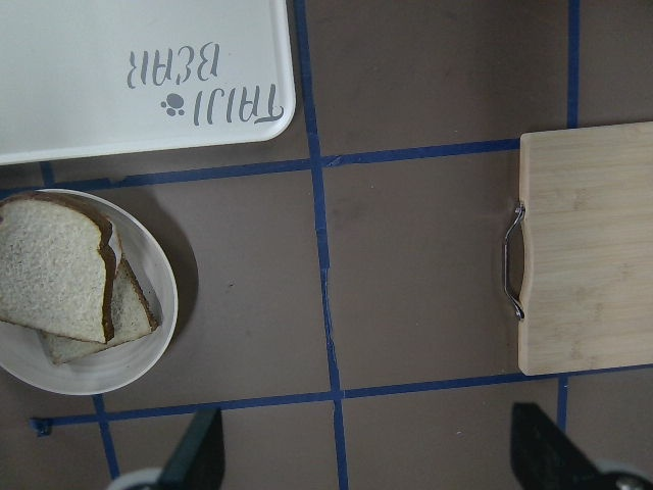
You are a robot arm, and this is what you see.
Input: What is the distance between the camera and the spot at (194, 329)?
A. 71.8 centimeters
B. 47.3 centimeters
C. 109.0 centimeters
Output: B
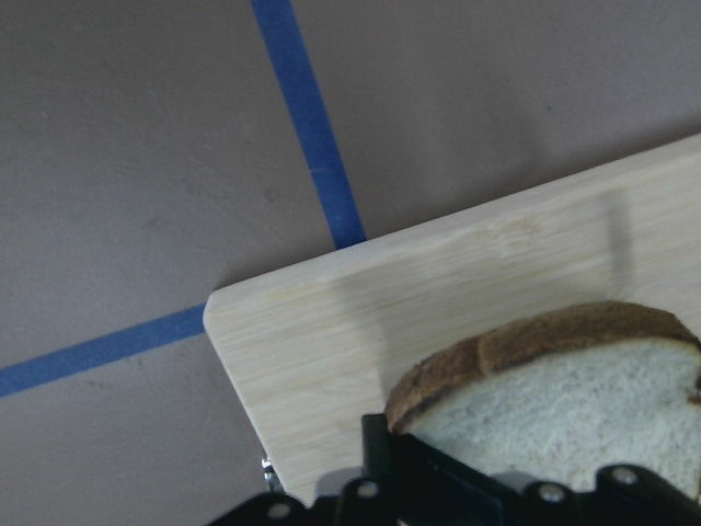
Input: What is the distance between the camera and the spot at (85, 156)?
A. 28.4 centimeters
B. 3.5 centimeters
C. 7.1 centimeters
D. 14.2 centimeters
Output: D
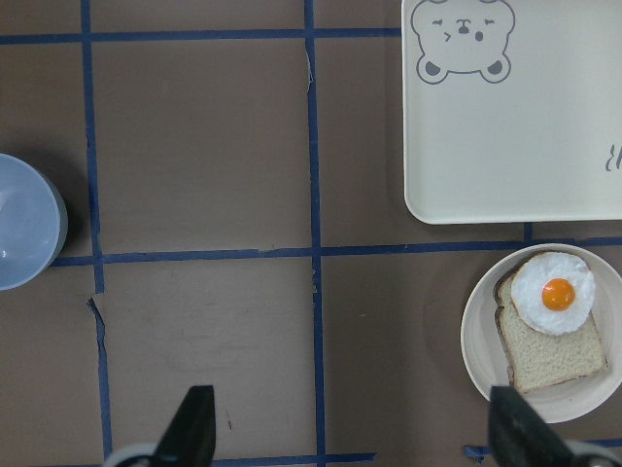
Input: What is the distance between the camera and the spot at (585, 160)?
A. 77.0 centimeters
B. 50.8 centimeters
Output: B
